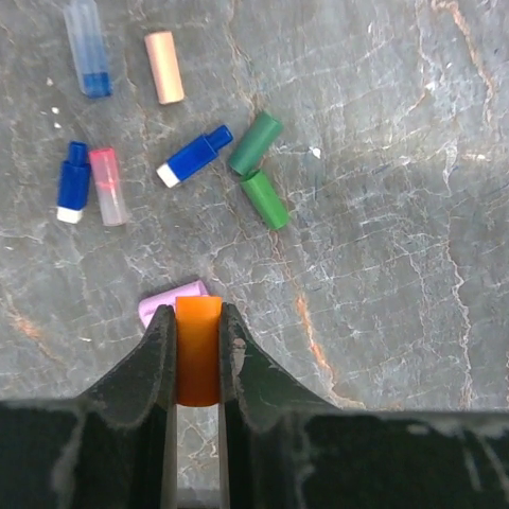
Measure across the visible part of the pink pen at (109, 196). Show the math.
Real span ~ 4.0 cm
Edges: (100, 148), (116, 225)
Span in the image = sqrt((116 - 100)**2 + (225 - 148)**2) = 79 px
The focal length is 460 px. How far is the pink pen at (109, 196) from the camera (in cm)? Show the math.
Distance from the camera = focal length * real span / span in the image = 460 * 4.0 / 79 = 23.3 cm
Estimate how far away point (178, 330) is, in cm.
12.8
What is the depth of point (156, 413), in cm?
7.0
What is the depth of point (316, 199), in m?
0.236
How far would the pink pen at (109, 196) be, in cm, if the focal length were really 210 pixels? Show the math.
Distance from the camera = focal length * real span / span in the image = 210 * 4.0 / 79 = 10.6 cm
